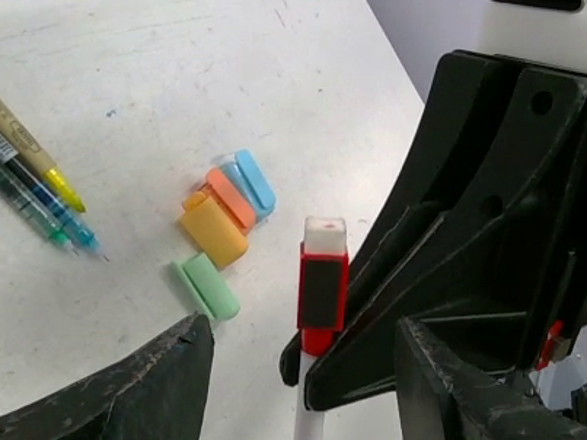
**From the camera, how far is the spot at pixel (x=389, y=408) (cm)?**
I'd estimate 41.8 cm.

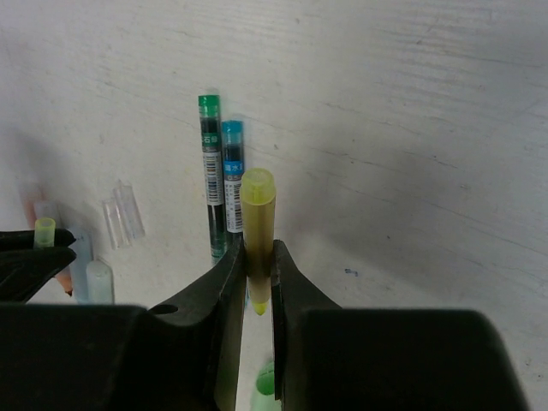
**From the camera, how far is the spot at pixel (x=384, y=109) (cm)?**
I'd estimate 13.2 cm.

